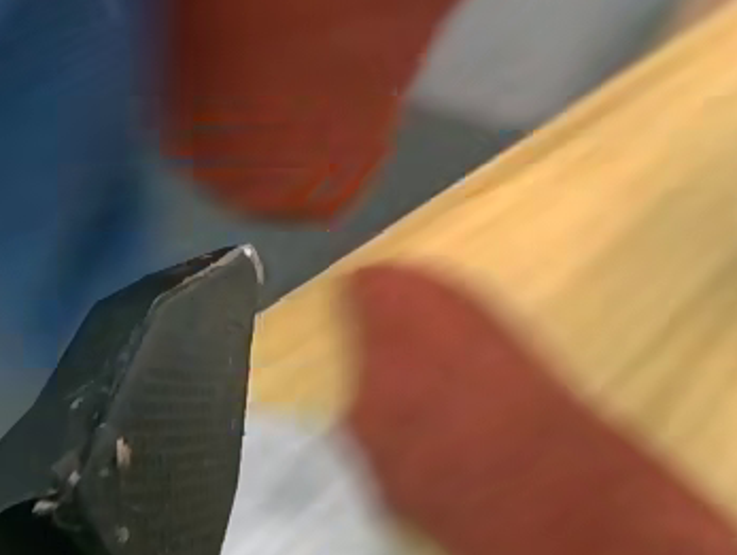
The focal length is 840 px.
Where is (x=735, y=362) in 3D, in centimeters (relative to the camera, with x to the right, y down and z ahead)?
(15.0, 3.5, 33.5)

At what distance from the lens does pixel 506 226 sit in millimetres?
349

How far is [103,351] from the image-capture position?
0.08 meters

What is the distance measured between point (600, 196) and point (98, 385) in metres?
0.33

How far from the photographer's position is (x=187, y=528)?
0.08 m

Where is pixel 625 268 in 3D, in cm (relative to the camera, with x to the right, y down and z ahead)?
(10.9, -0.3, 35.0)

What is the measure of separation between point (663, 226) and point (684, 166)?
44 mm

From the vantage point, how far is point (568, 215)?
1.183 feet

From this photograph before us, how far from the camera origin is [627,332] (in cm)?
33.3

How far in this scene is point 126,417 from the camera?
0.238 ft

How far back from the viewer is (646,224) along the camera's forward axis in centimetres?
36.7

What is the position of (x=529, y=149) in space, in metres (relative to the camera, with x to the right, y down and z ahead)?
(0.073, -0.058, 0.377)

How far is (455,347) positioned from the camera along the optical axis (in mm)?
308

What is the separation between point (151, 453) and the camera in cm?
7.6
